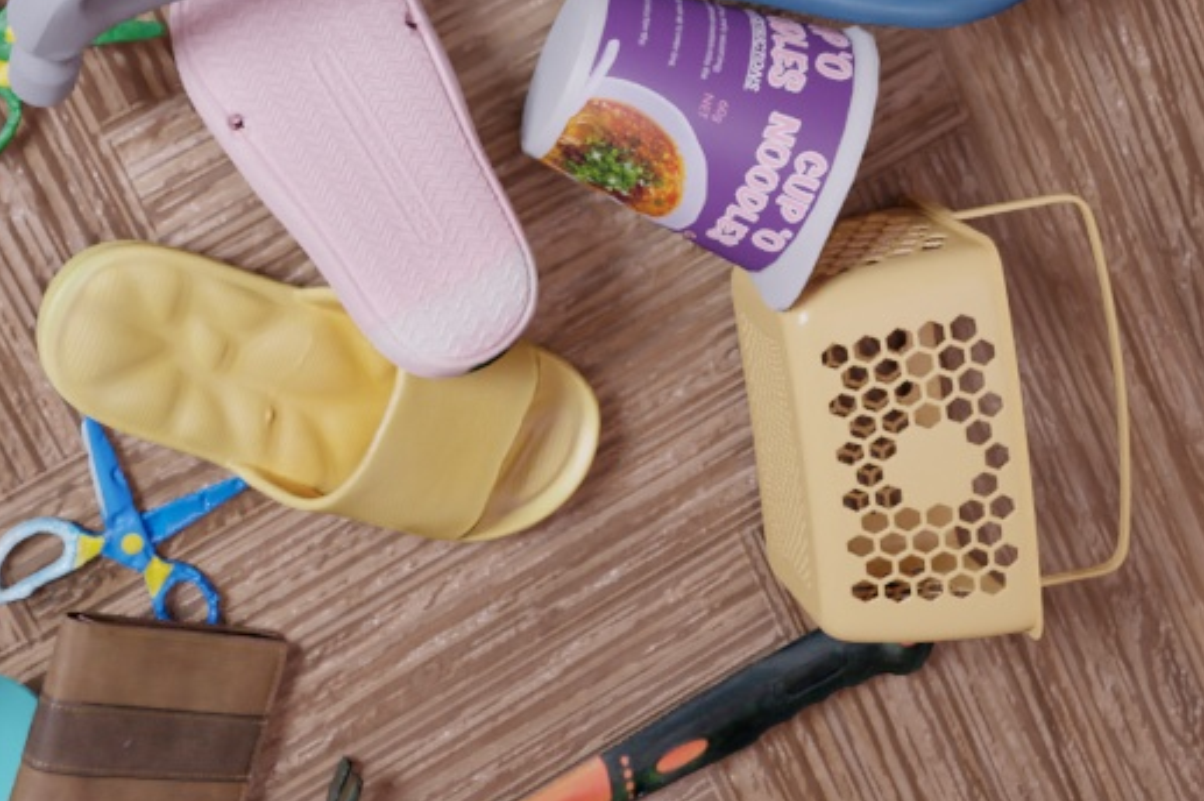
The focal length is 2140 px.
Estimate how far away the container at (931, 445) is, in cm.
96.9
